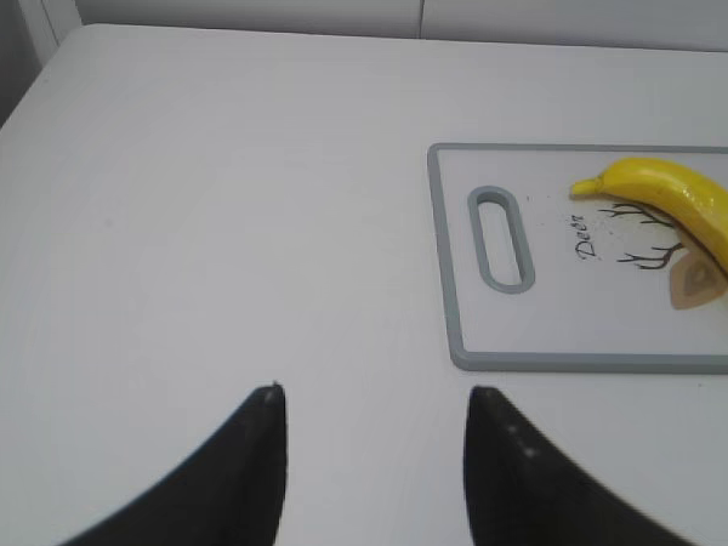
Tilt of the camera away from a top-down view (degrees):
40
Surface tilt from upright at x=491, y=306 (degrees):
90
